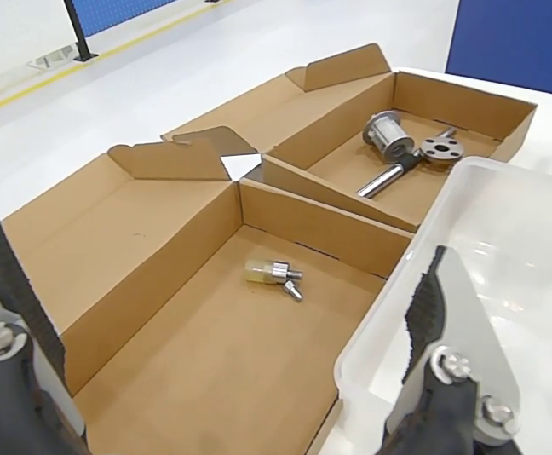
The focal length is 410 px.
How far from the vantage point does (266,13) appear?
3211mm

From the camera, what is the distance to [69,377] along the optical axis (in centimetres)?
33.6

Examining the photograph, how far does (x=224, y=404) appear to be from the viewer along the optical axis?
0.34 meters

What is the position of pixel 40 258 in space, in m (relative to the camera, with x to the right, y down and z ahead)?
(-0.270, 0.036, 0.438)

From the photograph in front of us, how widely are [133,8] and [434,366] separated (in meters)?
3.50

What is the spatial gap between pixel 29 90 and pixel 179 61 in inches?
40.20

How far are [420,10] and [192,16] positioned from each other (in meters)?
1.75

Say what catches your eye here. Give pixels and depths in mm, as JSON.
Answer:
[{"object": "small metal fitting", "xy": [273, 275], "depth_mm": 431}, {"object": "flange", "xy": [439, 147], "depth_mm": 590}, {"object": "metal shaft", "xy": [381, 183], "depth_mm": 543}, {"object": "tray", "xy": [463, 178], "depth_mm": 434}]

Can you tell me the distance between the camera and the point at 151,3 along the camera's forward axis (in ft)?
10.04

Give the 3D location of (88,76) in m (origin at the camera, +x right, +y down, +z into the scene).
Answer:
(-1.251, -1.017, 2.590)

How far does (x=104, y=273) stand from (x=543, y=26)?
3.377 ft

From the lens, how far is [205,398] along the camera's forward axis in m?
0.34

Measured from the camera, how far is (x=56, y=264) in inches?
16.70

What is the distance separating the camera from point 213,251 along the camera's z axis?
0.47m

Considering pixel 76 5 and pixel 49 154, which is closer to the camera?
pixel 49 154

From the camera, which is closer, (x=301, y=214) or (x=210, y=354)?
(x=210, y=354)

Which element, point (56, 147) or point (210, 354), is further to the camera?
point (56, 147)

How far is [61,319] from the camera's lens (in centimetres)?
33.5
